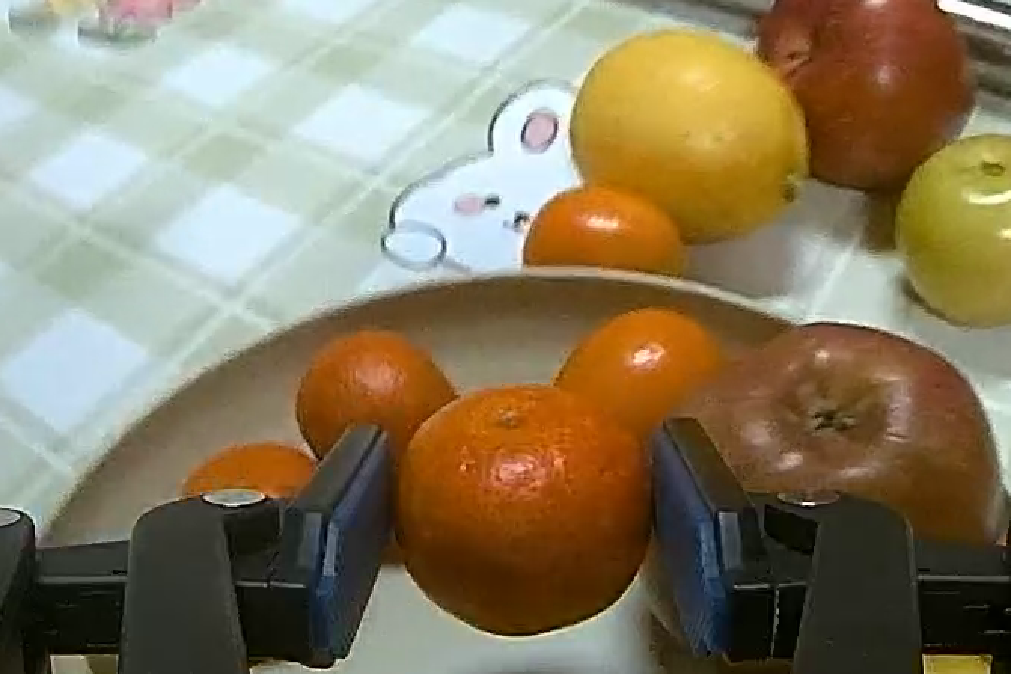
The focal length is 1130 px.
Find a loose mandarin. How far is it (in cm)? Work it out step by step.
Position in the image: (606, 231)
Edges: (529, 224), (679, 235)
Span in the image = sqrt((679 - 529)**2 + (235 - 224)**2) = 150 px
Physical span ~ 3.6 cm
Depth = focal length * physical span / span in the image = 1130 * 3.6 / 150 = 27.1 cm
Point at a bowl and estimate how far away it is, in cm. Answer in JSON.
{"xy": [214, 397], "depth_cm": 23.4}
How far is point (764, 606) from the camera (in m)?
0.096
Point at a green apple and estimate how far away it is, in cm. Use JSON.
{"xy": [990, 231], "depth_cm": 25.0}
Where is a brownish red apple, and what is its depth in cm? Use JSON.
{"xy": [855, 427], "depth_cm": 17.4}
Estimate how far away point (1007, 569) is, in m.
0.088
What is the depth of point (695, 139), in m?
0.273
